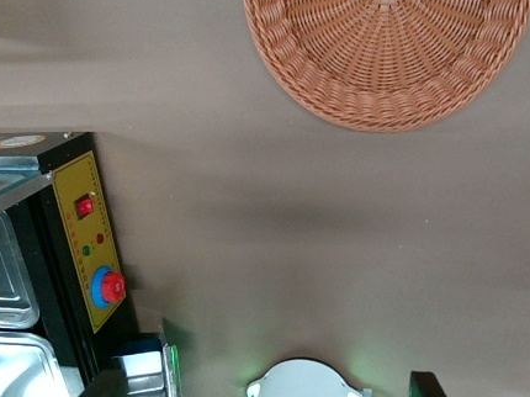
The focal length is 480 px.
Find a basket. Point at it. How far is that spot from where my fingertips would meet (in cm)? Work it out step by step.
Where the fingertips would meet: pixel (272, 379), depth ≈ 16.3 cm
Basket: pixel (393, 11), depth ≈ 52.1 cm
Forward = object depth - fingertip depth = 52.1 - 16.3 = 35.8 cm
Right of the fingertips ≈ 10.6 cm
Down from the fingertips ≈ -28.7 cm
Distance = sqrt(forward^2 + right^2 + down^2) = sqrt(35.8^2 + 10.6^2 + (-28.7)^2) = 47.1 cm
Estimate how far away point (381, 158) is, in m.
0.603
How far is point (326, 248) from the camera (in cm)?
66.8
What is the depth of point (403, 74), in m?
0.545
